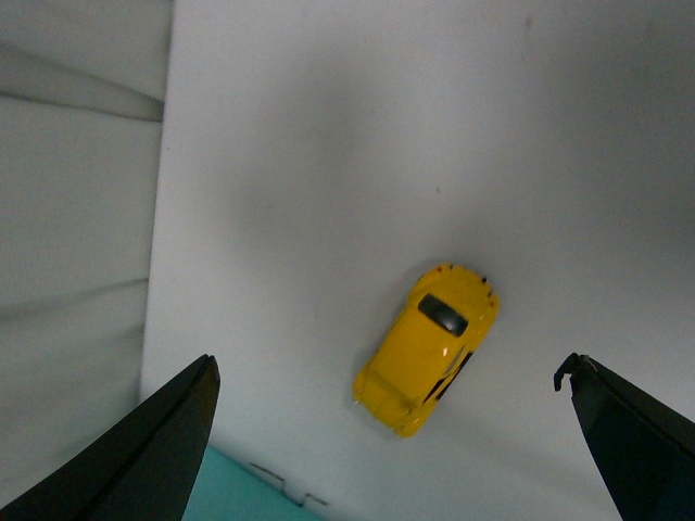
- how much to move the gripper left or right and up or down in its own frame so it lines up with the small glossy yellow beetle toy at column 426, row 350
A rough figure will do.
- 3 centimetres to the right, then 7 centimetres down
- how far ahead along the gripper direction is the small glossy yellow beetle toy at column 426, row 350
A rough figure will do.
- 9 centimetres
